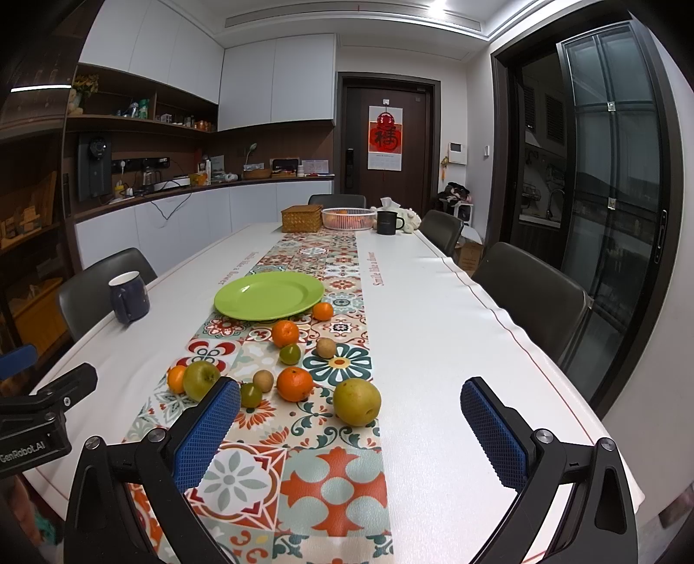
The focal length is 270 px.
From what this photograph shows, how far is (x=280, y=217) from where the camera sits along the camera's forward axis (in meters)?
2.12

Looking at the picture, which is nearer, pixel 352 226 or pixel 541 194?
pixel 352 226

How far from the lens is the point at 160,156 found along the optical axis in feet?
4.75

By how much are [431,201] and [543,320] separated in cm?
222.0

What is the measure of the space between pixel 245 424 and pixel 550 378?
0.41 m

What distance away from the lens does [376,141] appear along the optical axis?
2260 mm

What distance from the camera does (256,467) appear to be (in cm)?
20.2

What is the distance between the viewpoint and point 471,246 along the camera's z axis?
2009 mm

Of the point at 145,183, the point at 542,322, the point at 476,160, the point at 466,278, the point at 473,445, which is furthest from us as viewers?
the point at 476,160

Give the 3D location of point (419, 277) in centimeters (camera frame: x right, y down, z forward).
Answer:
(17.1, -5.4, 65.5)

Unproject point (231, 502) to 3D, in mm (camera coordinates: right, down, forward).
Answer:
(-102, 175, 163)

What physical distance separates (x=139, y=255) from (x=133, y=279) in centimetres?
31.8

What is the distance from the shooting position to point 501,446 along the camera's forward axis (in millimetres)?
68

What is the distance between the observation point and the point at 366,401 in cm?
24.2

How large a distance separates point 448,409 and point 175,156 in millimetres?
2468

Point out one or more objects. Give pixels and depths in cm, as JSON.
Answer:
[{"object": "empty green plate", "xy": [268, 296], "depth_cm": 52.3}, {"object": "dark blue mug", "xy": [128, 296], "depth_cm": 39.2}]

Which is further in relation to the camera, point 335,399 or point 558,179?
point 558,179

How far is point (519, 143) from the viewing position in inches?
58.16
